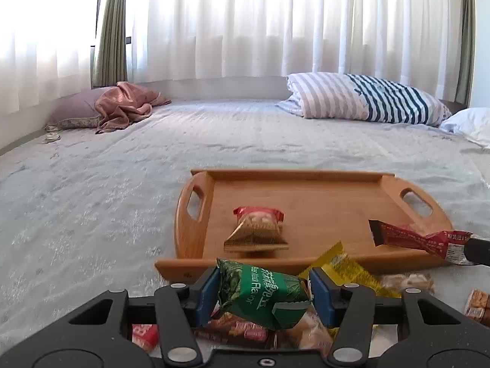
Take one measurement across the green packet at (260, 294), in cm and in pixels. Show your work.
Physical span ~ 2.8 cm
Endpoints: (253, 322), (267, 269)
Span in pixels = sqrt((267 - 253)**2 + (322 - 269)**2) = 55 px
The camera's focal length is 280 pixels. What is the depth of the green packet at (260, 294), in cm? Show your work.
Depth = focal length * physical span / span in pixels = 280 * 2.8 / 55 = 14.3 cm
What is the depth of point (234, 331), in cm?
20.3
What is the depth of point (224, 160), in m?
0.588
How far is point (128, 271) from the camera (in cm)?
26.9
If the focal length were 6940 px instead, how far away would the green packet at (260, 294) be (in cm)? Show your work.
Depth = focal length * physical span / span in pixels = 6940 * 2.8 / 55 = 353.3 cm
